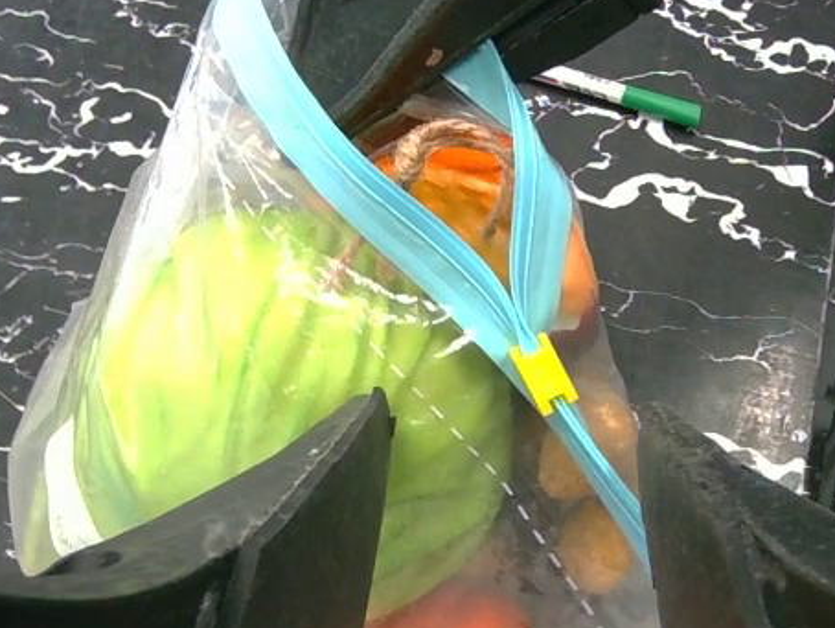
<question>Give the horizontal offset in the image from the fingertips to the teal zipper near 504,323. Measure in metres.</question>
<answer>0.001 m left</answer>
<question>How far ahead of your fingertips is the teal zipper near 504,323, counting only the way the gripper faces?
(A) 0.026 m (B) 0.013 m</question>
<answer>B</answer>
